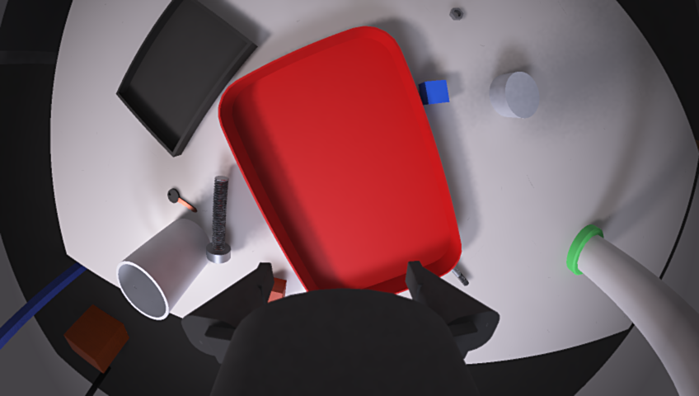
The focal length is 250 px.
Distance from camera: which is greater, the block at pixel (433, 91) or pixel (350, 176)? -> It would be pixel (350, 176).
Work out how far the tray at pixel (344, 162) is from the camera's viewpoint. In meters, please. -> Maybe 0.252 m.
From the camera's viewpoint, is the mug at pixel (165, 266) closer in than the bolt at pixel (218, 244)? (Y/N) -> Y
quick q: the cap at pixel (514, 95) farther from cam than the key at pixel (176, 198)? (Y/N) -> N
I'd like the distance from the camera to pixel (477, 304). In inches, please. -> 3.4 in, roughly.
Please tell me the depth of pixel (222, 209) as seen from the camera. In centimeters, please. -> Estimated at 24.9 cm.
